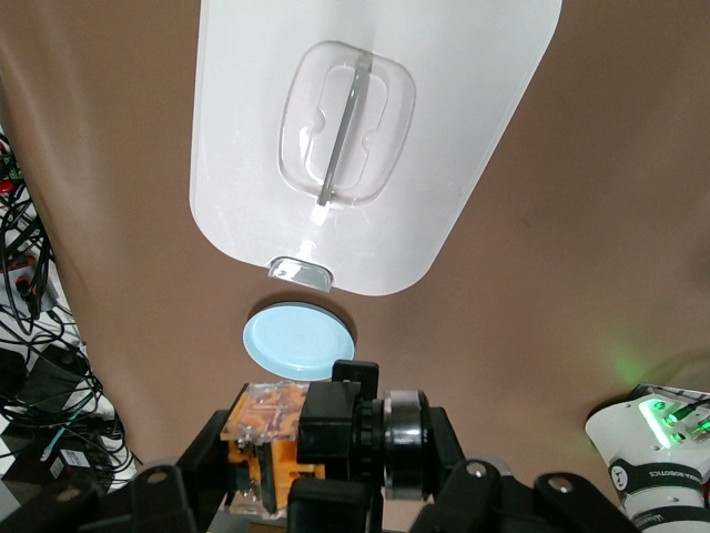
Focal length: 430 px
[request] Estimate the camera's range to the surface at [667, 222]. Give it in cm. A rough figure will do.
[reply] 54 cm.
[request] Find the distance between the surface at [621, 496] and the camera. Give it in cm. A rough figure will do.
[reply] 68 cm.
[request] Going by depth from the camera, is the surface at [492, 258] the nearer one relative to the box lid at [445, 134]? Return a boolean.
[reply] False
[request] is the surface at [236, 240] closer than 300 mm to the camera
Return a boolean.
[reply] False
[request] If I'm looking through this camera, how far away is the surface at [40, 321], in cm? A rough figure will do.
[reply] 75 cm.
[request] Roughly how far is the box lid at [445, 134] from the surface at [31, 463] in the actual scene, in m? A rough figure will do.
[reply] 1.15 m.
